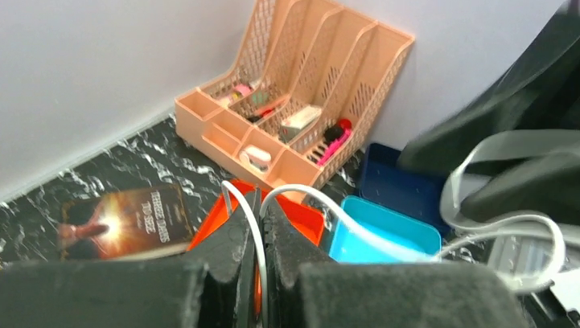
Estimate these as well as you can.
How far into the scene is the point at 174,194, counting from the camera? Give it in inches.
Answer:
25.1
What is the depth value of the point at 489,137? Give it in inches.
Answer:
7.7
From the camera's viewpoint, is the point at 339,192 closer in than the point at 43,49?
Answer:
no
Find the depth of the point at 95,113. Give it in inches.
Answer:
25.4
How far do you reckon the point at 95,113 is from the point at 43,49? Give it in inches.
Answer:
6.3
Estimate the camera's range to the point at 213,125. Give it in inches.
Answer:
27.7
